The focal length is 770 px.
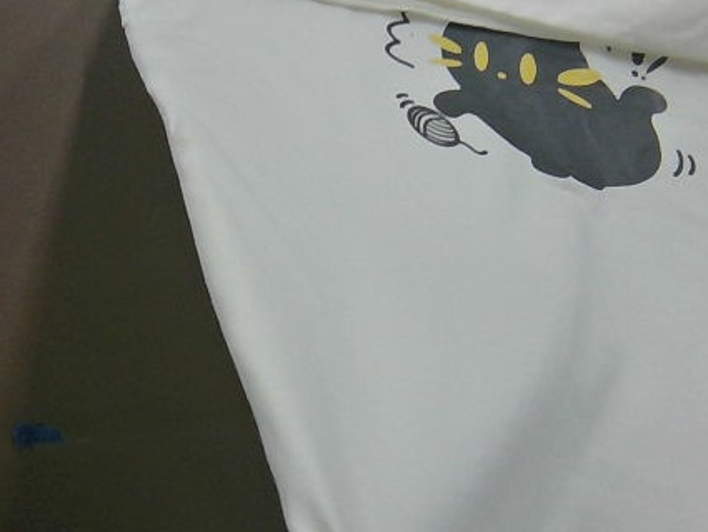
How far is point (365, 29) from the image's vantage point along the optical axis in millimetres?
405

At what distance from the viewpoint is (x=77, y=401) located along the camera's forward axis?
15.06 inches

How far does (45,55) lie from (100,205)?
82 millimetres

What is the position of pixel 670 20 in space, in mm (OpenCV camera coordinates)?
(180, -140, 455)

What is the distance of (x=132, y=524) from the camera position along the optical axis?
389 millimetres

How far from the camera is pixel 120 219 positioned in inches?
15.39

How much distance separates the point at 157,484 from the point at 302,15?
0.830 feet

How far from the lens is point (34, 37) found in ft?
1.253

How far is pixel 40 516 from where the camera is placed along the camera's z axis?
1.232ft

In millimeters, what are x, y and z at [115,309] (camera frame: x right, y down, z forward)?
(-122, 22, 389)

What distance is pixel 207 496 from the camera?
40.0 centimetres

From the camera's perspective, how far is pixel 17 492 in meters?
0.372

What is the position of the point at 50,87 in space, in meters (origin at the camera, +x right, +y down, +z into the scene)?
(-0.155, -0.091, 0.384)

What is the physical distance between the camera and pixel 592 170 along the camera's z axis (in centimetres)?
39.8

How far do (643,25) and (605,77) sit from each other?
0.129 ft

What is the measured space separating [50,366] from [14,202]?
84mm
